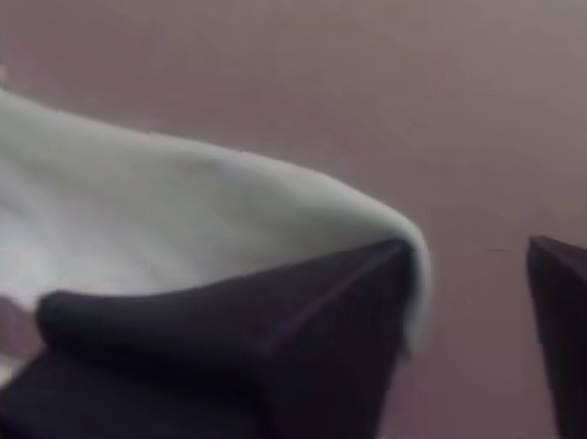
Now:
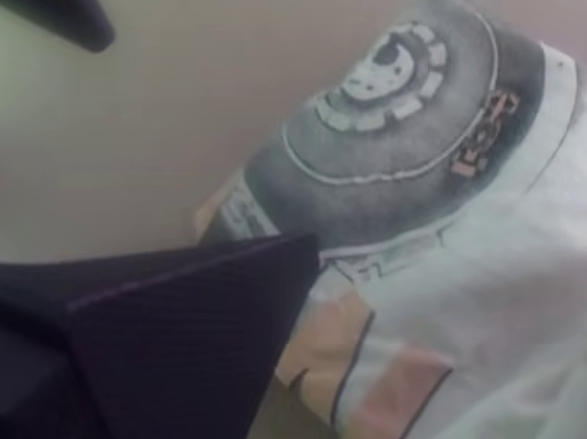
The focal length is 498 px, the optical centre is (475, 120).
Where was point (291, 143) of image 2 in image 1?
out of view
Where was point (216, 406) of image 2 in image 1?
on the gripper
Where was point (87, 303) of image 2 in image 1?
on the gripper
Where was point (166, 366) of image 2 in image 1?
on the gripper
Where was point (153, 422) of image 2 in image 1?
on the gripper
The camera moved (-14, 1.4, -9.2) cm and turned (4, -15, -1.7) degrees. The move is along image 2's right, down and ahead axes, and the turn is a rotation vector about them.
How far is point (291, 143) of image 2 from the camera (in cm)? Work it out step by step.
Same point in image 1: out of view, so can't triangulate
Depth by eye ≈ 17.5 cm
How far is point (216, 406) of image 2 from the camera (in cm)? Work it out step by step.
Same point in image 1: it moves with the camera, so can't triangulate
Depth by eye ≈ 6.1 cm
